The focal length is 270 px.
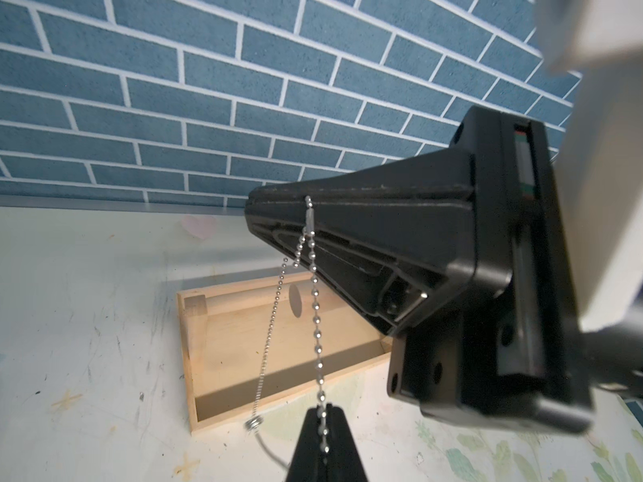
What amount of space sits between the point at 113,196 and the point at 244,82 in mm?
246

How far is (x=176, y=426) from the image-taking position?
28.0 cm

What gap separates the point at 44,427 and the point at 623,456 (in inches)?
33.79

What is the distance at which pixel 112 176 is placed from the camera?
37.6cm

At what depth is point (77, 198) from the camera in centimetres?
38.1

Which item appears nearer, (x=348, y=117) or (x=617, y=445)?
(x=348, y=117)

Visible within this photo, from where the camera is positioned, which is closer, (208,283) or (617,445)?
(208,283)

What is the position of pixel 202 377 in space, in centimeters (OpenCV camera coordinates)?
(-14.2, 15.2, 31.3)

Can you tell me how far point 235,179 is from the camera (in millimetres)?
449

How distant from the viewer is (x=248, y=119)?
379 millimetres

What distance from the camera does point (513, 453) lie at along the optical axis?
392 mm

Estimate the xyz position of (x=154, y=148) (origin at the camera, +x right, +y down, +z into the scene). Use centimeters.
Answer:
(-22.0, -11.4, 36.5)

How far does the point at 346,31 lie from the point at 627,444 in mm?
816

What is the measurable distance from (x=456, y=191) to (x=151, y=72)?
0.352 meters

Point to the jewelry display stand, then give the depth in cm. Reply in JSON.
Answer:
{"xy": [238, 334], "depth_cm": 35.6}

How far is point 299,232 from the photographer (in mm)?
100

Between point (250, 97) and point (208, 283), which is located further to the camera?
point (208, 283)

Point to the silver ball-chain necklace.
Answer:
(316, 321)

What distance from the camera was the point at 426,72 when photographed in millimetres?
412

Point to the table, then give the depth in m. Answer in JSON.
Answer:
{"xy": [71, 291], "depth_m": 0.325}

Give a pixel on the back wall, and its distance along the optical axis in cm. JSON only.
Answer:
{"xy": [155, 104], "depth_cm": 32.8}
